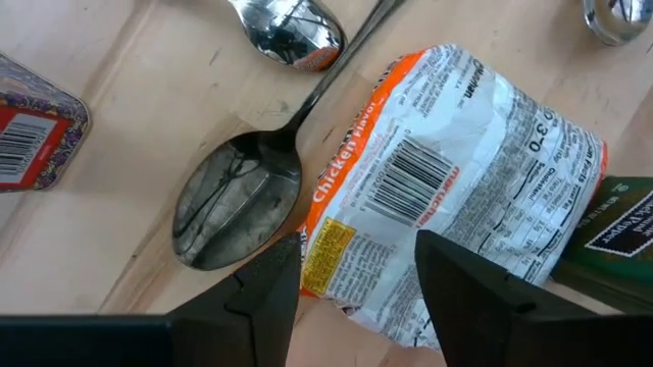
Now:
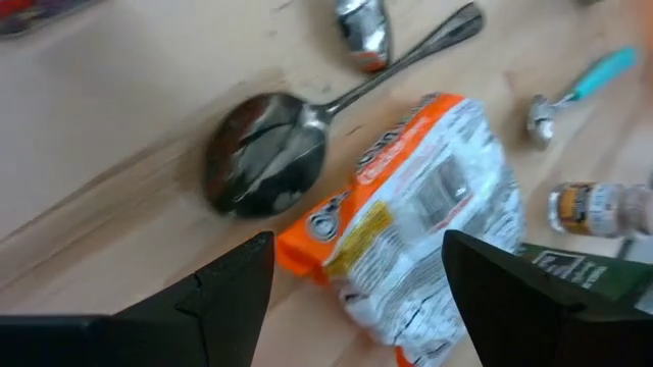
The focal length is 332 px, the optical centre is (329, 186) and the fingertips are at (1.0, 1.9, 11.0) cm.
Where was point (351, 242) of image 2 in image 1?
[311, 266]
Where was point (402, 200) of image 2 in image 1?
[354, 209]
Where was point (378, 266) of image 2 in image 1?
[358, 279]
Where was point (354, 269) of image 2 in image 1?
[330, 288]
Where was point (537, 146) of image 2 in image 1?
[612, 41]
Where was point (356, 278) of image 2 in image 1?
[337, 295]
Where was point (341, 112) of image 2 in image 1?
[304, 123]
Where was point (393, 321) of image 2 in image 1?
[407, 323]
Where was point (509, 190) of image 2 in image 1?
[539, 133]
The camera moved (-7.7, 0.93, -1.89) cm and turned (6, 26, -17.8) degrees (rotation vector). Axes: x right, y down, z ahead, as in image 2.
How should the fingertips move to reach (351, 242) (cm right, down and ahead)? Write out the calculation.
Same point in image 1: (311, 266)
Lens distortion: small
With the camera's turn undone = (311, 266) rotated by (-6, -26, 17.8) degrees = (106, 283)
Shift in x = 106 - 351 = -245 px
Pixels from centre = 106 - 329 = -223 px
Depth = (focal length · move right - pixels from centre · move ahead) / shift = (332 · (-7.7) - (-223) · (-1.89)) / (-245) = (-2556.4 - 421.47) / (-245) = -2977.87 / (-245) = 12.2 cm
Right of the camera = (x - centre x) · depth / focal length = (351 - 329) · 12.2 / 332 = 0.8 cm
Down from the camera = (y - centre y) · depth / focal length = (242 - 186) · 12.2 / 332 = 2.1 cm
From the fingertips = (right, down, depth) - fingertips = (0.8, 2.1, 12.2) - (1.0, 1.9, 11.0) = (-0.2, 0.2, 1.2) cm
Between the fingers? maybe
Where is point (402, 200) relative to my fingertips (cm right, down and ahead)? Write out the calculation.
Same point in image 1: (354, 209)
Lens distortion: small
With the camera's turn undone = (354, 209) rotated by (-6, -26, 17.8) degrees = (183, 230)
Shift in x = 183 - 402 = -219 px
Pixels from centre = 183 - 329 = -146 px
Depth = (focal length · move right - pixels from centre · move ahead) / shift = (332 · (-7.7) - (-146) · (-1.89)) / (-219) = (-2556.4 - 275.94) / (-219) = -2832.34 / (-219) = 12.9 cm
Right of the camera = (x - centre x) · depth / focal length = (402 - 329) · 12.9 / 332 = 2.8 cm
Down from the camera = (y - centre y) · depth / focal length = (200 - 186) · 12.9 / 332 = 0.5 cm
From the fingertips = (right, down, depth) - fingertips = (2.8, 0.5, 12.9) - (1.0, 1.9, 11.0) = (1.8, -1.4, 1.9) cm
Between the fingers? no
